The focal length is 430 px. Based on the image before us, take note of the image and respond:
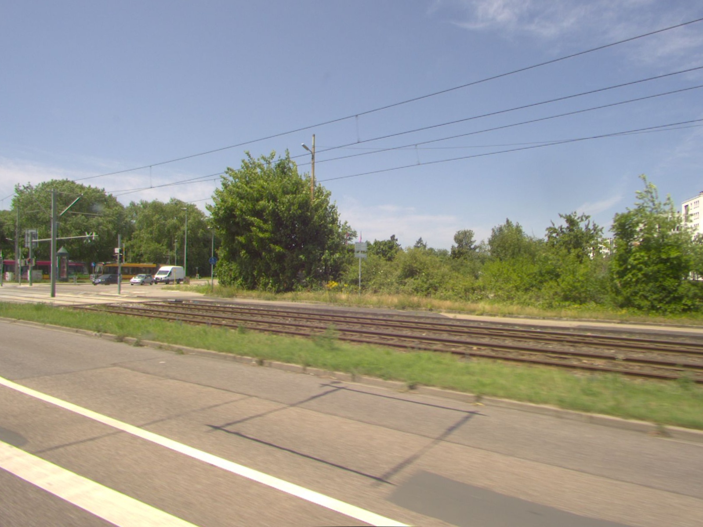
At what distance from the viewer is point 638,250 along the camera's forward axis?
18.3 m

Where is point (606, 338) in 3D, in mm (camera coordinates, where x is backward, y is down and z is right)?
(-11997, 2062, 7228)

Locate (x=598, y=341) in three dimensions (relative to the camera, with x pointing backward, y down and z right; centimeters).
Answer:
(-1197, 213, 700)

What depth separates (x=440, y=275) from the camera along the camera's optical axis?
25.2 m

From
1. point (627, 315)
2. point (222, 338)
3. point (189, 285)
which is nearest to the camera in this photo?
point (222, 338)

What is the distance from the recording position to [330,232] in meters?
30.4

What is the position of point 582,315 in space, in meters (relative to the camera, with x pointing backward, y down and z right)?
(-18.52, 2.18, 10.11)

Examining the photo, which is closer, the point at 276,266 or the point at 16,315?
the point at 16,315

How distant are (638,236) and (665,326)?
3.78 meters

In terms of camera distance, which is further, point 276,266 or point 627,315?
point 276,266

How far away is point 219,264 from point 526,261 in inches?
967

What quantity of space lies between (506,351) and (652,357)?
314cm

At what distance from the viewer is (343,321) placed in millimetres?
15942

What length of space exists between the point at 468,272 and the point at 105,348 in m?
21.0

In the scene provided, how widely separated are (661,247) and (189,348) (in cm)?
1853

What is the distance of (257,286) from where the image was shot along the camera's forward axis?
33877 mm

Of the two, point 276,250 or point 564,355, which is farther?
point 276,250

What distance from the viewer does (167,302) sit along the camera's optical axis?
1025 inches

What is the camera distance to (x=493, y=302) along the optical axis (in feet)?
70.3

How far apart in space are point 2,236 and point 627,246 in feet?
327

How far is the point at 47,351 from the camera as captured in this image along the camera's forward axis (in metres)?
8.49

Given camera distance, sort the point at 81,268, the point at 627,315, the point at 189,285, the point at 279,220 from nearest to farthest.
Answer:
the point at 627,315 < the point at 279,220 < the point at 189,285 < the point at 81,268

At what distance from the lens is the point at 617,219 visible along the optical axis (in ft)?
62.6
